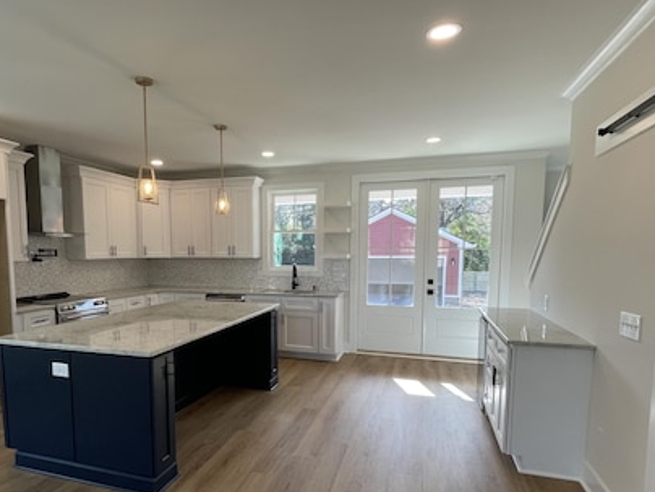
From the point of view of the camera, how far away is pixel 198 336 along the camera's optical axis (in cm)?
256

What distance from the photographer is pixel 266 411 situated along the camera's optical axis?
11.6 feet

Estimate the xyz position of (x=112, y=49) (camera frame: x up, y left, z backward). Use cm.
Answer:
(108, 122, -231)

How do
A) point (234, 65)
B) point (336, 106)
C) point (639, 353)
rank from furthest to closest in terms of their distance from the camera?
point (336, 106), point (234, 65), point (639, 353)

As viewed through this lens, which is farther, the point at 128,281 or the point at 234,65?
the point at 128,281

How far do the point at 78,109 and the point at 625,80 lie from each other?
366 centimetres

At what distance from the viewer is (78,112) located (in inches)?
130

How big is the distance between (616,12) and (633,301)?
139cm

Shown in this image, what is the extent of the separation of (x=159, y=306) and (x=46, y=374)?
5.01ft

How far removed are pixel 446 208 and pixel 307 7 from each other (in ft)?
12.7

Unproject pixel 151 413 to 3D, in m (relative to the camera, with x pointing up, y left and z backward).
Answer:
(-0.97, 1.02, -2.16)

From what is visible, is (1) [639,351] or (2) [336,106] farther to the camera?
(2) [336,106]

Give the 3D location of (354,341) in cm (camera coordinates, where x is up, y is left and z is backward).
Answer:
(-138, -33, -574)

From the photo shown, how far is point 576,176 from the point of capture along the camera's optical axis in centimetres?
319

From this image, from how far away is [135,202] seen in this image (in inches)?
216

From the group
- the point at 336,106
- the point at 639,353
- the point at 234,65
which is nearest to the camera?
the point at 639,353

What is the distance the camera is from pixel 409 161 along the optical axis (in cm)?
555

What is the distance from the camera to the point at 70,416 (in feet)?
7.47

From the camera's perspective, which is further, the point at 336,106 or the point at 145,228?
the point at 145,228

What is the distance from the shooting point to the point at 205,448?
2.79 m

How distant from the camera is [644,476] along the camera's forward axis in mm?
1988

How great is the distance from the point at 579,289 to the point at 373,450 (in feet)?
5.78

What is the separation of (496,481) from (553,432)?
1.57 ft
